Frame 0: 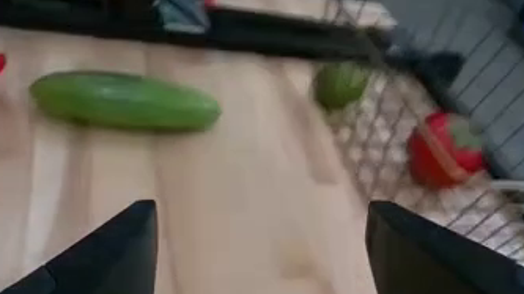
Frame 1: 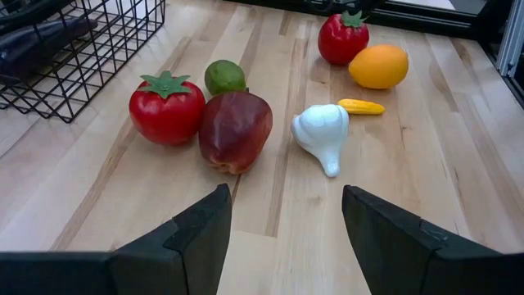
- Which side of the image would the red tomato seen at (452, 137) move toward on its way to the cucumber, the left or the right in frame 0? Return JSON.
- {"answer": "left"}
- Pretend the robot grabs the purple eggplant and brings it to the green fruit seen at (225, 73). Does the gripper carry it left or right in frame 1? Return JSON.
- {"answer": "right"}
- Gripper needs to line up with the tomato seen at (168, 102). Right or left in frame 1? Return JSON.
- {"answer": "left"}
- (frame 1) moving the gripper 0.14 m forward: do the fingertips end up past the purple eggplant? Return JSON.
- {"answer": false}
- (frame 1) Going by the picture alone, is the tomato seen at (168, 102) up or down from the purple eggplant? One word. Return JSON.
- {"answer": "down"}
